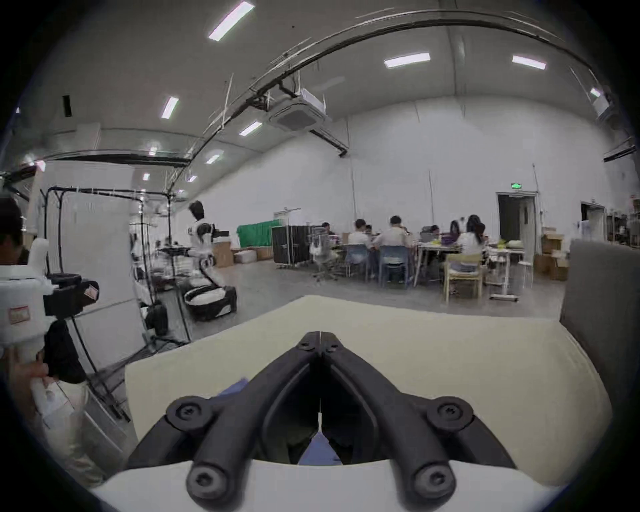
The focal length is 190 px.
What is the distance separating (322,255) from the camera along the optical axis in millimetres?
3950

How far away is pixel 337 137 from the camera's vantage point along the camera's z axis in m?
6.281

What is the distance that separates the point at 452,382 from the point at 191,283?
3.461 metres

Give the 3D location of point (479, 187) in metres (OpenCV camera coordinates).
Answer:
(4.590, -1.994, 3.941)

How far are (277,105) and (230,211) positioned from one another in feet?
29.318

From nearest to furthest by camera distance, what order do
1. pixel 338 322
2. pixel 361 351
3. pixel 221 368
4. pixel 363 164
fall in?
1. pixel 221 368
2. pixel 361 351
3. pixel 338 322
4. pixel 363 164

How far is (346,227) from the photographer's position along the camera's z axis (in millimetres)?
6623

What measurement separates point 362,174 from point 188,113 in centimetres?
644.0

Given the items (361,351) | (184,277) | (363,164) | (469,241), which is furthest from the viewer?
(363,164)

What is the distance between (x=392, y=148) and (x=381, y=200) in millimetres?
1817

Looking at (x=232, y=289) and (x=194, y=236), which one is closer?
(x=194, y=236)

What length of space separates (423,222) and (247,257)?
6.541 m

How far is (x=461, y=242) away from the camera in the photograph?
214.0 centimetres

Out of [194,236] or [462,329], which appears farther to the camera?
[194,236]

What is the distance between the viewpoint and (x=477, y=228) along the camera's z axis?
6.425 ft

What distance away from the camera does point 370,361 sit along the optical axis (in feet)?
2.275

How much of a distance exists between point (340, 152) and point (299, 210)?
284.8 cm

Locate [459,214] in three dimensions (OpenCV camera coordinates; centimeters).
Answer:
(402.9, -121.5, 444.9)

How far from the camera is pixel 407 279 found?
293.1 centimetres

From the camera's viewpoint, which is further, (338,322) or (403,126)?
(403,126)

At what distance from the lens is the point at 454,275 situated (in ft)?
7.354

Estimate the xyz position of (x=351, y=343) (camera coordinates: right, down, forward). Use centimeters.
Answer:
(15.4, 42.0, 85.3)

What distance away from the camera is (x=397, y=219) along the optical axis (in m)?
3.086
